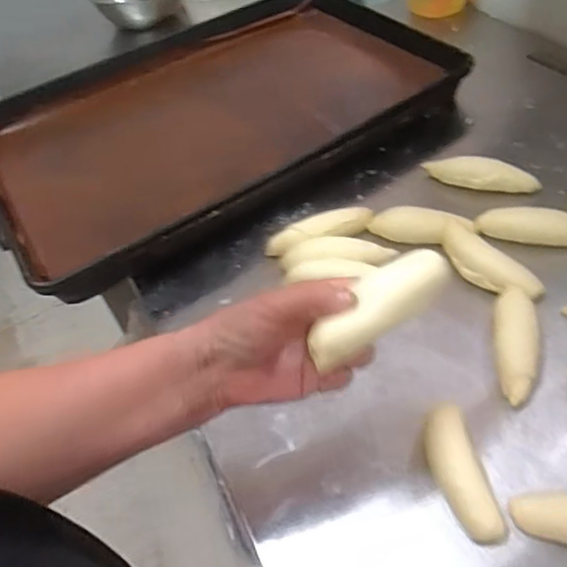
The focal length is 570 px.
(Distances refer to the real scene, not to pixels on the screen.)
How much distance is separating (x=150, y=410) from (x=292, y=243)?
0.930 ft

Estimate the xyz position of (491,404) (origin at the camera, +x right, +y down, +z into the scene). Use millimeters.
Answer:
(182, 102, 495)

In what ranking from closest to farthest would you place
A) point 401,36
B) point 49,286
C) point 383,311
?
point 383,311 < point 49,286 < point 401,36

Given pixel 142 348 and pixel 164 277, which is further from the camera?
pixel 164 277

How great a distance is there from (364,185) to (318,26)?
38.0 cm

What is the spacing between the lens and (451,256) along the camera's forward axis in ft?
1.831

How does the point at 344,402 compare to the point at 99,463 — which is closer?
the point at 99,463

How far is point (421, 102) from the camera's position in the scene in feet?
2.282

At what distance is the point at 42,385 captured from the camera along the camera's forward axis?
1.200ft

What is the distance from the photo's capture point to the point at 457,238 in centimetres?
55.5

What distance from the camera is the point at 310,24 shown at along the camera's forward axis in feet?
2.943

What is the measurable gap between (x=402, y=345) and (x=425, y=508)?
132 mm

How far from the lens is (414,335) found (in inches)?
20.27

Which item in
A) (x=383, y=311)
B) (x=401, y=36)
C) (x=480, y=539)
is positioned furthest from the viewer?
(x=401, y=36)

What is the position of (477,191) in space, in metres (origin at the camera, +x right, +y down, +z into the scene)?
(0.230, -0.110, 0.640)

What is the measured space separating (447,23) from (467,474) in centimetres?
76.2

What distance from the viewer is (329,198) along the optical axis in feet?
2.179

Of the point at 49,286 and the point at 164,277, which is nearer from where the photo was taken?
the point at 49,286

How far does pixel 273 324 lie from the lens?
35.0 centimetres

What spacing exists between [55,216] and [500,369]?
557 mm

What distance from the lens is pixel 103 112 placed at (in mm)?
848

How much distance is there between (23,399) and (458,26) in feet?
2.770

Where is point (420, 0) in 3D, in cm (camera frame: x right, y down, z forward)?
(24.4, -50.0, 92.3)
